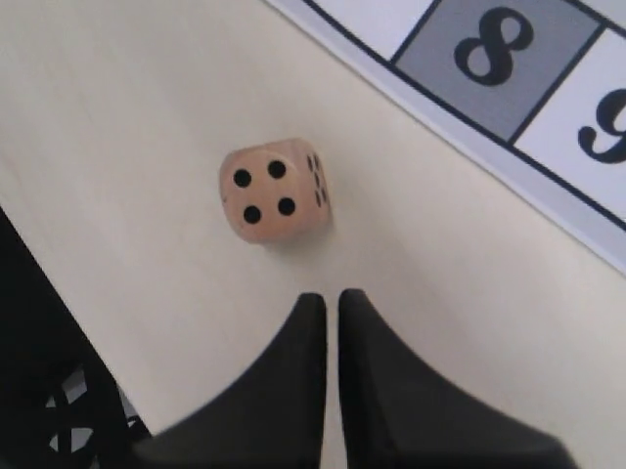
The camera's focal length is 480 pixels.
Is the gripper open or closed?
Almost fully closed.
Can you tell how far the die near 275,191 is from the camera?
Approximately 15.5 centimetres.
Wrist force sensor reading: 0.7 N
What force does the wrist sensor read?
The wrist force sensor reads 0.7 N.
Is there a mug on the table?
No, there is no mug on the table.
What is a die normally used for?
It is rolled to get a random number, usually in games.
